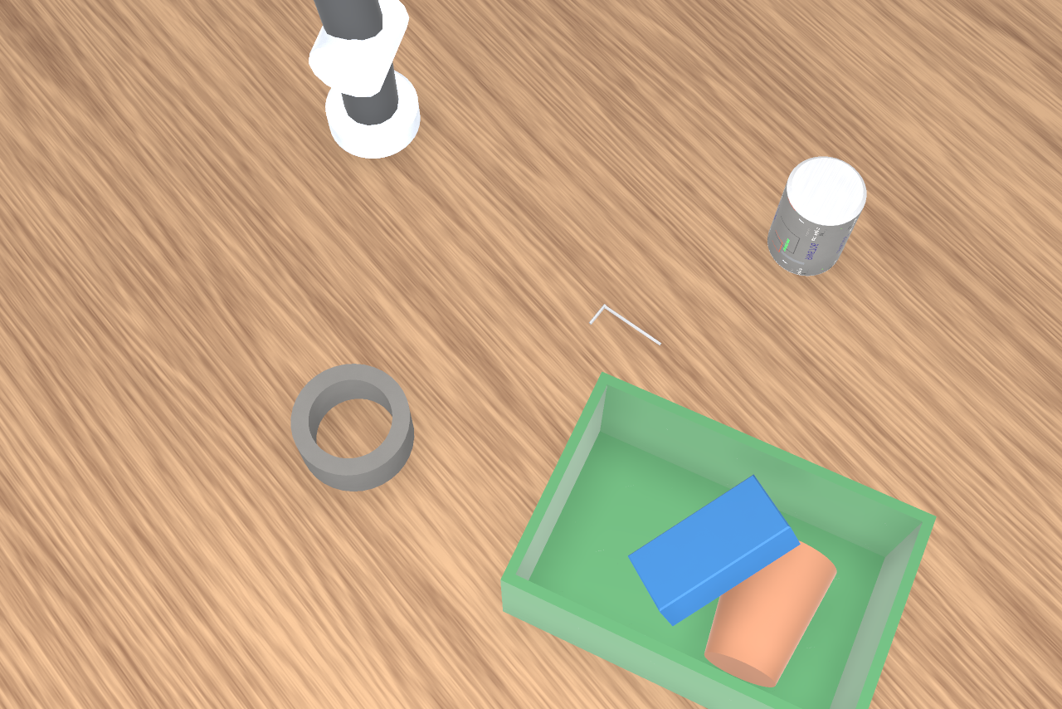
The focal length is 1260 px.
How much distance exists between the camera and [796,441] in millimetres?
1184

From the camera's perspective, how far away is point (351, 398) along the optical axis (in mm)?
1196

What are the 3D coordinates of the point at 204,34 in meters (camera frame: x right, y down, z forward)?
(-0.354, -0.347, 1.367)

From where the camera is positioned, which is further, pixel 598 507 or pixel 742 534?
pixel 598 507

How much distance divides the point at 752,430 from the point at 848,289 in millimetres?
182

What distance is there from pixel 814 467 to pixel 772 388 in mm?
169

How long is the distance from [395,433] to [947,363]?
535 millimetres

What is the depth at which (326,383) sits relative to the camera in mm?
1154

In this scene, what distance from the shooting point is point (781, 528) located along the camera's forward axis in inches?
40.01

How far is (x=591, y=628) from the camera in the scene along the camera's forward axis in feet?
3.332

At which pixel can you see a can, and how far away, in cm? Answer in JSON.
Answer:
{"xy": [815, 215], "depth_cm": 115.5}

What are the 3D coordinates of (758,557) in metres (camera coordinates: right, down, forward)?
(0.186, 0.165, 1.028)

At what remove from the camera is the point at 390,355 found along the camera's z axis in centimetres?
121.7

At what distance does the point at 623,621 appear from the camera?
1114mm

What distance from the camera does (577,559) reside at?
44.71 inches

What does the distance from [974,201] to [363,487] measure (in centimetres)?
68.1

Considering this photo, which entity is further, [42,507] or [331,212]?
[331,212]

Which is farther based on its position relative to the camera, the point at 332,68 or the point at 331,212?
the point at 331,212
